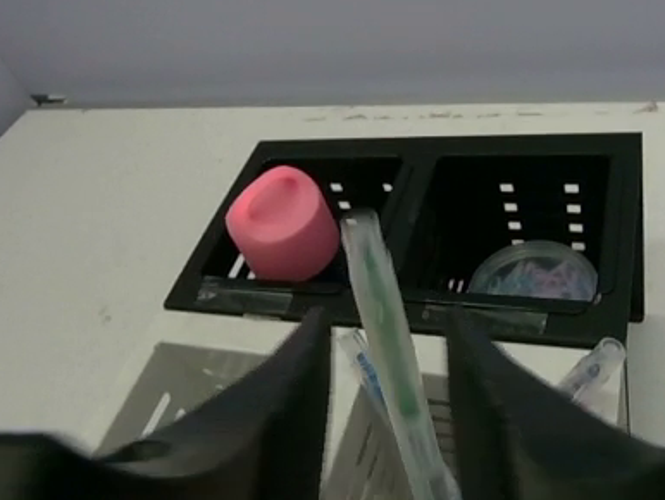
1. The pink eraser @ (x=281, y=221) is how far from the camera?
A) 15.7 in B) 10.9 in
B
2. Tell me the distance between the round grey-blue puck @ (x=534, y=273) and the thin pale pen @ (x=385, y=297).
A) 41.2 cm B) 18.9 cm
B
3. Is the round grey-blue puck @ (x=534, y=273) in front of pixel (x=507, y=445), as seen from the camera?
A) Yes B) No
B
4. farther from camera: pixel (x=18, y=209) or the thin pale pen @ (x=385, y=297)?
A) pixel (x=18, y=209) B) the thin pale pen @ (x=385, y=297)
A
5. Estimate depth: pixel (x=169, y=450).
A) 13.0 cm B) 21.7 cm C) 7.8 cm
C
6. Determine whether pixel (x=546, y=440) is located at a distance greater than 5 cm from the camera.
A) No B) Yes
B
